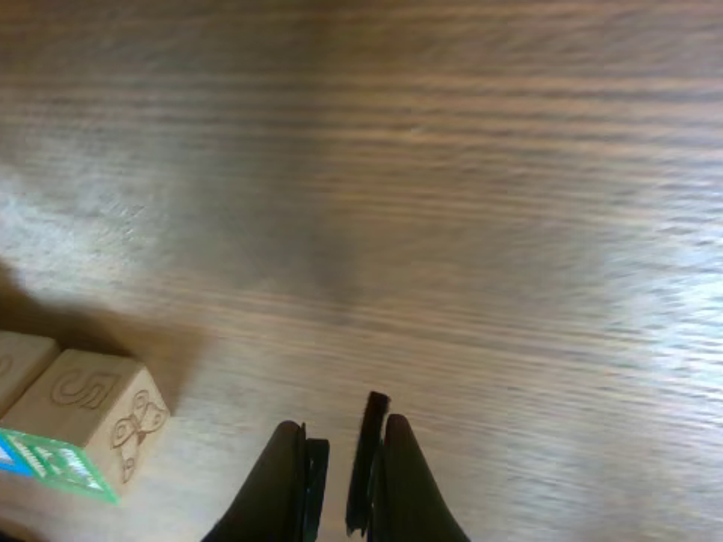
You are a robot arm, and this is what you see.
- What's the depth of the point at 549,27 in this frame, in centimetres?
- 7.0 cm or so.
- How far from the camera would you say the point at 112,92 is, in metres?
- Around 0.088 m.
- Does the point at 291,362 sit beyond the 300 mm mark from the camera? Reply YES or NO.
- NO
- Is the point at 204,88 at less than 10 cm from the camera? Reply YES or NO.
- YES
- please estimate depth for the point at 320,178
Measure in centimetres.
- I'd estimate 9.1 cm.
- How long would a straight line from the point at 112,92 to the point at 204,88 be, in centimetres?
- The distance is about 2.0 cm.
